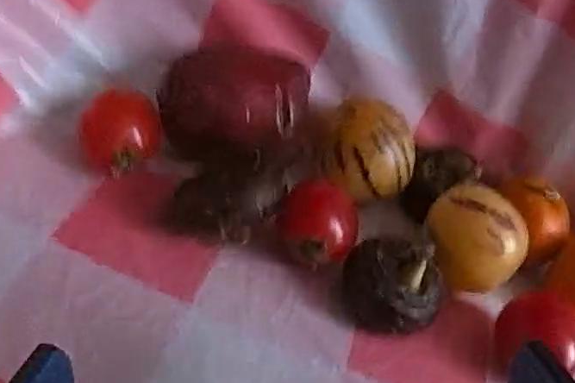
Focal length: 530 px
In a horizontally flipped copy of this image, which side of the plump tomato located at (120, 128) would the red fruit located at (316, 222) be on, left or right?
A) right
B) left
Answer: B
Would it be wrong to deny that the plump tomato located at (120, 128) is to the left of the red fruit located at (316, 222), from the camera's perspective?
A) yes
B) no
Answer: A
